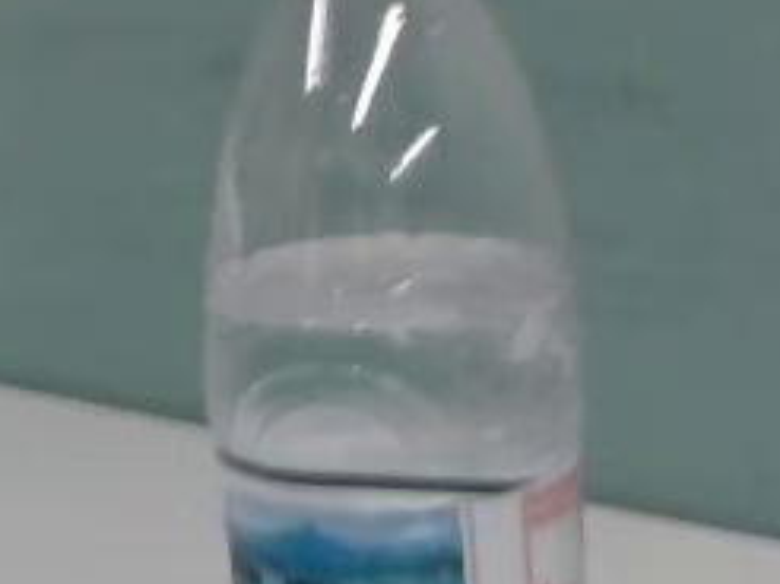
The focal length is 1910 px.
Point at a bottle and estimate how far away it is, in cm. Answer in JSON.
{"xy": [394, 334], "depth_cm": 29.5}
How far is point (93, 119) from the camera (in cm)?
77.7
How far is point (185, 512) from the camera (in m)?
0.681
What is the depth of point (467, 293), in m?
0.300
